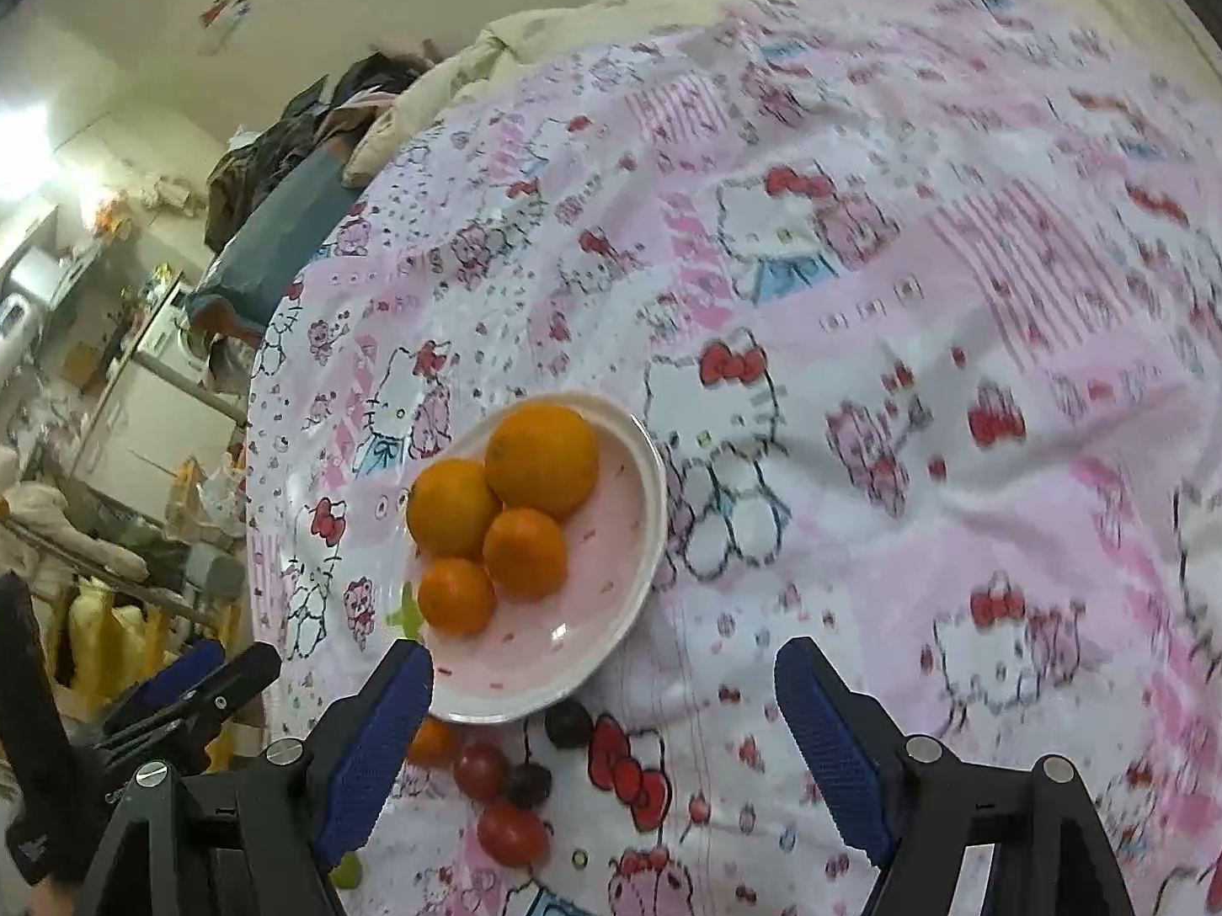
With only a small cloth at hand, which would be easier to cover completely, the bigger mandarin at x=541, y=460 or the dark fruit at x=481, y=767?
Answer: The dark fruit
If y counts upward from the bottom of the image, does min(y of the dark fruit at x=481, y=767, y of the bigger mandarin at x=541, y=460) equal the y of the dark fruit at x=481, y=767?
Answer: Yes
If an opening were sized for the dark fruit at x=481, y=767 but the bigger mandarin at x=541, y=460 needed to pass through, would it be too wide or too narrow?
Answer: Too narrow
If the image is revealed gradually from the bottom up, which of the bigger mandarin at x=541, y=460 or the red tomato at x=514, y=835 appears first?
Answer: The red tomato
